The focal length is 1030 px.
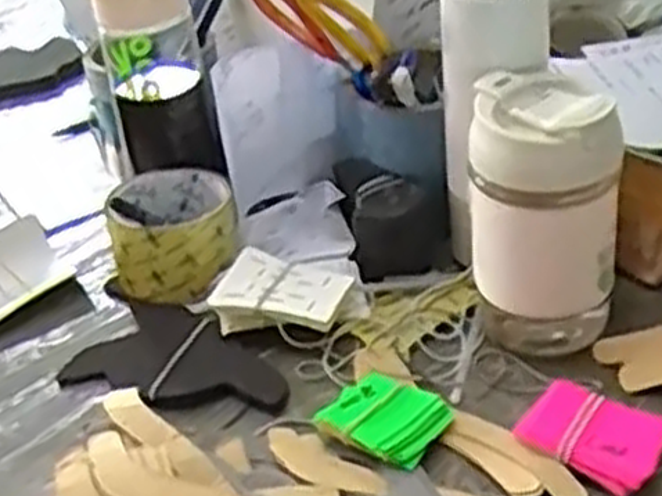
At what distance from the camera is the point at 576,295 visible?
598 mm

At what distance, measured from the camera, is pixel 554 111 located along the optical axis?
0.554 metres

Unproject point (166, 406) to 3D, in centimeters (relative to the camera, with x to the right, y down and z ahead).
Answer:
(-9.7, 9.4, 60.7)

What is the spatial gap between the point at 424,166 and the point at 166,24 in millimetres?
206

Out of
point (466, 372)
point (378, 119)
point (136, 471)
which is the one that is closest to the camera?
point (136, 471)

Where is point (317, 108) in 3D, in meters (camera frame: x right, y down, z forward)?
(-0.010, -0.101, 0.741)

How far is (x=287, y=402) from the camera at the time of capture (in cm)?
60.5

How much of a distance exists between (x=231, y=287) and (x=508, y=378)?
0.180m

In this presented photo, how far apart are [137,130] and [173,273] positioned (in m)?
0.123

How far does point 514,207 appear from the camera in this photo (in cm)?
57.3

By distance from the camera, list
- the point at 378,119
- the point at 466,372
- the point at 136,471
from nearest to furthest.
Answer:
the point at 136,471, the point at 466,372, the point at 378,119

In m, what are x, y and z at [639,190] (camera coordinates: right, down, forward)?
(0.183, -0.034, 0.616)

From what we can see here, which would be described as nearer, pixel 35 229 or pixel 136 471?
pixel 136 471

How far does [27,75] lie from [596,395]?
0.682 meters

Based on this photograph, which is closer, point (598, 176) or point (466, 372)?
point (598, 176)

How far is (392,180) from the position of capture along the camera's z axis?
691 millimetres

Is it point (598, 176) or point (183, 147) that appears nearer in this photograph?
point (598, 176)

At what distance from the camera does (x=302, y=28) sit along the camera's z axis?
66.8 cm

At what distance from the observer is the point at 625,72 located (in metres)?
0.714

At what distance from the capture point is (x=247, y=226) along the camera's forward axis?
2.422 feet

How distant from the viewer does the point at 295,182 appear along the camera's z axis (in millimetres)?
757

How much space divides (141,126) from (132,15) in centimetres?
8.1

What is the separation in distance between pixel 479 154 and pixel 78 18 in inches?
18.27
